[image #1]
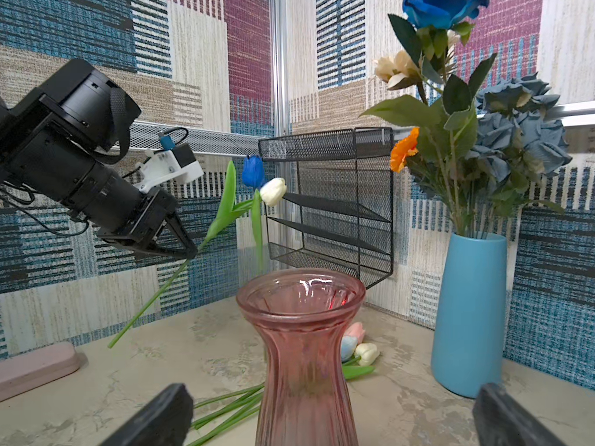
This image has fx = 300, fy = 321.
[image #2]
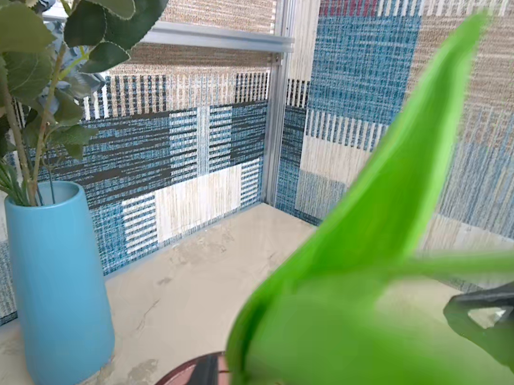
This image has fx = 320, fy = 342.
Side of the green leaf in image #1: right.
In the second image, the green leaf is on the left.
